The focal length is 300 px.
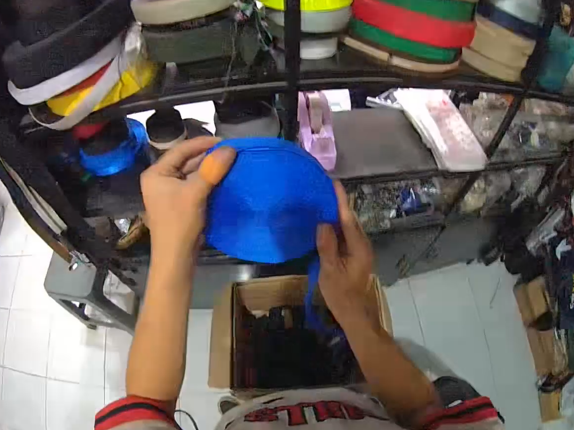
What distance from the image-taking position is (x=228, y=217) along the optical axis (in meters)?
0.29

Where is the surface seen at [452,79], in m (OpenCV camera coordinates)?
(0.343, -0.261, 0.498)

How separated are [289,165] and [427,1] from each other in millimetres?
392

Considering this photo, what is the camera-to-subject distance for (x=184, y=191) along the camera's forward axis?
0.814 feet

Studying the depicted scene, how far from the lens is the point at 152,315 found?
0.887ft

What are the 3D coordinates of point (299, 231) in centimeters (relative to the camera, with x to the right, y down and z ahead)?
(1.2, 1.7, 30.4)

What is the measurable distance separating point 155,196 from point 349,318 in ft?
0.82

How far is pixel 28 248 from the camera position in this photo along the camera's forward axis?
153.7 cm

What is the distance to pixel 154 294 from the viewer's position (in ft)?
0.88

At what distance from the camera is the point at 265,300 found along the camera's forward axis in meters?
0.87

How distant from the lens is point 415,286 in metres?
1.53

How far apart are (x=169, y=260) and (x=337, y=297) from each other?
0.589ft

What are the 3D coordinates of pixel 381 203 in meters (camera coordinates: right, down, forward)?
(0.271, -0.030, 0.835)

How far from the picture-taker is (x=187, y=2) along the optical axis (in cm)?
30.6

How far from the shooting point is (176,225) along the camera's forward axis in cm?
25.1
